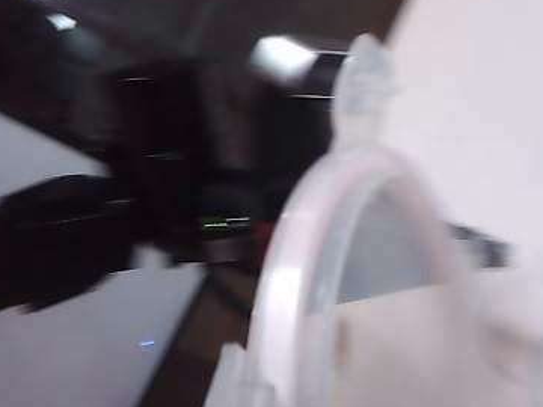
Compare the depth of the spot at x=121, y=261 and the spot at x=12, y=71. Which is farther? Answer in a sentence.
I think the spot at x=12, y=71.
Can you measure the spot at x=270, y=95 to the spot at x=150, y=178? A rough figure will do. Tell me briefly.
Best guess: 9 centimetres.
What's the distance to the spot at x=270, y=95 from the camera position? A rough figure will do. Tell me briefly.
Approximately 33 centimetres.
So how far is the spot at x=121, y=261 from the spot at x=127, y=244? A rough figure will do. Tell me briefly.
Roughly 1 centimetre.
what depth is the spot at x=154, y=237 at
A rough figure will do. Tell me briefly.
Approximately 39 centimetres.
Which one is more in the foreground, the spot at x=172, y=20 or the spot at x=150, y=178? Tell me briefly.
the spot at x=150, y=178
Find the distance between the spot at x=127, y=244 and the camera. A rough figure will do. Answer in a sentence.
I'd estimate 39 centimetres.
